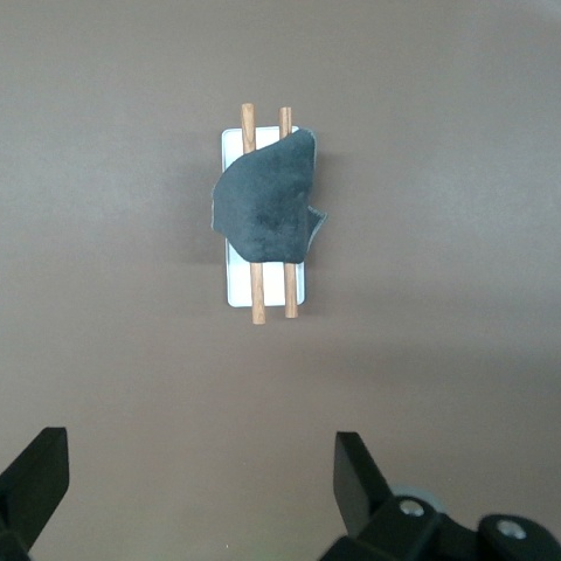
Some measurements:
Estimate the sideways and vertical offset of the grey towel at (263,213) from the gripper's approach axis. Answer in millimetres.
44 millimetres to the right / 111 millimetres up.
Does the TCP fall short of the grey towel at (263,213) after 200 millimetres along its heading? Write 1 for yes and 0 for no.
1
